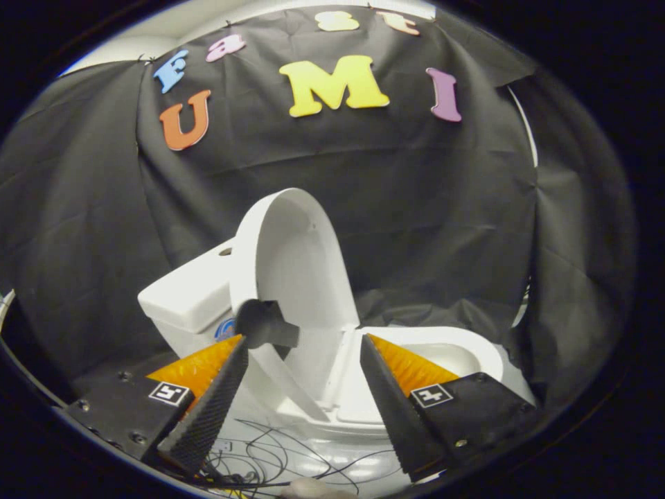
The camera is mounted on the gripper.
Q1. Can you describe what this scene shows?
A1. A two-fingered gripper with black and orange jaws reaches toward a white toilet with a tank behind it. Black fabric hangs behind the toilet, with colorful letters attached near the top. Thin cables lie tangled below the toilet.

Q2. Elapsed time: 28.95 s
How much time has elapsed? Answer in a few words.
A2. 28.95 seconds

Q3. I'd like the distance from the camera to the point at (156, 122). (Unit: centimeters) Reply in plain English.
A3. The depth is 66.4 centimetres.

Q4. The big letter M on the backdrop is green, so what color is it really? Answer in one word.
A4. Yellow

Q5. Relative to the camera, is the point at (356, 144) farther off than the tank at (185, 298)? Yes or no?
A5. yes

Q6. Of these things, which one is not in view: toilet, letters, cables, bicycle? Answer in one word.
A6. Bicycle

